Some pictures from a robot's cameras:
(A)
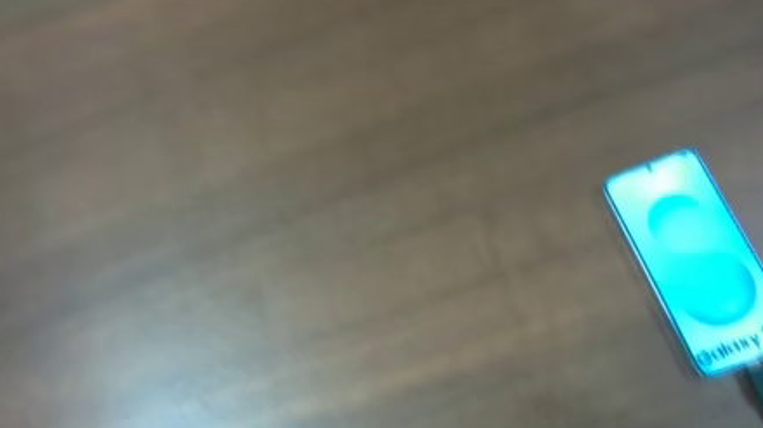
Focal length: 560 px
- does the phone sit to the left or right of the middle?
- Right
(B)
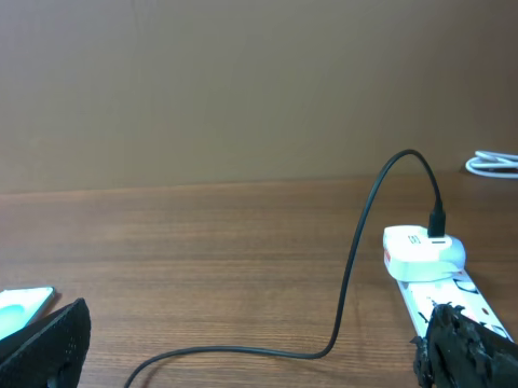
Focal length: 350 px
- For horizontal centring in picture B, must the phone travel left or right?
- Right
